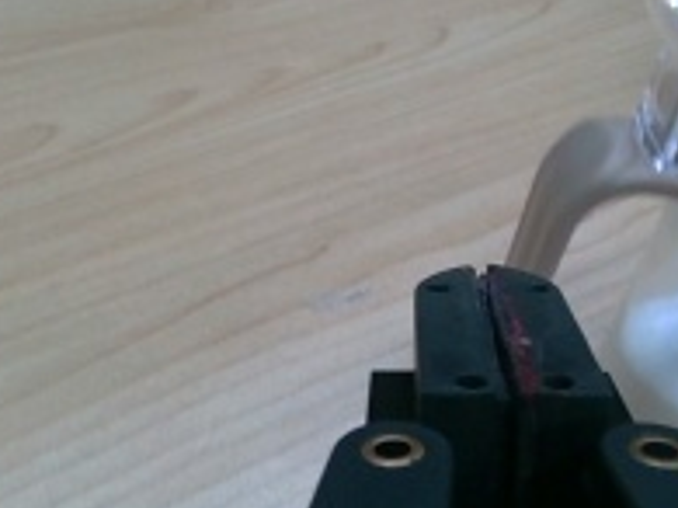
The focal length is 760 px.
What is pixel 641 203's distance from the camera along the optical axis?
9.81 inches

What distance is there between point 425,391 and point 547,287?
33mm

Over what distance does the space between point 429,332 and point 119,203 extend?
0.16 metres

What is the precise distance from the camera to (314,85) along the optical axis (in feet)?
0.95

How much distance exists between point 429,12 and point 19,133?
18.0 cm

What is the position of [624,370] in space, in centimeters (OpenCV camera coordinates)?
(6.2, 2.5, 15.7)

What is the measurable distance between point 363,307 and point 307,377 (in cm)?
2.8

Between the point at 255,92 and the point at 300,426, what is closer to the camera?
the point at 300,426

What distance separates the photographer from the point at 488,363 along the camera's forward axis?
8.5 cm

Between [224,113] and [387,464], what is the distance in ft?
0.71

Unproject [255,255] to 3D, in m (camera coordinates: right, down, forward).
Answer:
(-0.023, 0.001, 0.220)

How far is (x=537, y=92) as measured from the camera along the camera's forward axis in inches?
11.66

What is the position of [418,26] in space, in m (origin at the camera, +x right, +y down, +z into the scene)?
(0.035, -0.098, 0.328)

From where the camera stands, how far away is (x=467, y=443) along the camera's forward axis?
78mm

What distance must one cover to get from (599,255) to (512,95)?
9.1 centimetres

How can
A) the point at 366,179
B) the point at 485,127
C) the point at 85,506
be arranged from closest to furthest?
the point at 85,506 < the point at 366,179 < the point at 485,127

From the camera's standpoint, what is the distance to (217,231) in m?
0.23

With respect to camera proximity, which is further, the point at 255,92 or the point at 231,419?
the point at 255,92

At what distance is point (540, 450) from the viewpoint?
0.250ft

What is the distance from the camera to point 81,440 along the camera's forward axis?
0.17 metres

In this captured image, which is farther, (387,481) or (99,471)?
(99,471)

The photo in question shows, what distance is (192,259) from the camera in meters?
0.22

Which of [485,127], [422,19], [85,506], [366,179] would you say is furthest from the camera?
[422,19]
